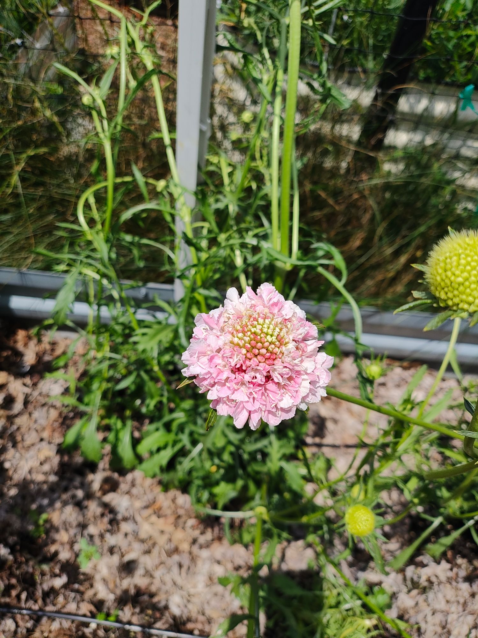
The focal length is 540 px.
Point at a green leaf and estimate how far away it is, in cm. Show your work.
Location: (65, 297)
Edge pixels: (56, 324), (76, 266)
Apparent span = sqrt((76 - 56)^2 + (324 - 266)^2) = 61 px
Actual span ≈ 3.4 cm
Distance from the camera = focal length * actual span / apparent span = 540 * 3.4 / 61 = 30.1 cm
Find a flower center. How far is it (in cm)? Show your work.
Location: (258, 336)
Edge pixels: (225, 325), (285, 345)
Apparent span = sqrt((285 - 225)^2 + (345 - 325)^2) = 63 px
Actual span ≈ 2.5 cm
Distance from the camera = focal length * actual span / apparent span = 540 * 2.5 / 63 = 21.4 cm
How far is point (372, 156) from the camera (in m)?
0.435
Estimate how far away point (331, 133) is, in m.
0.422
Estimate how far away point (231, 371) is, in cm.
21.0
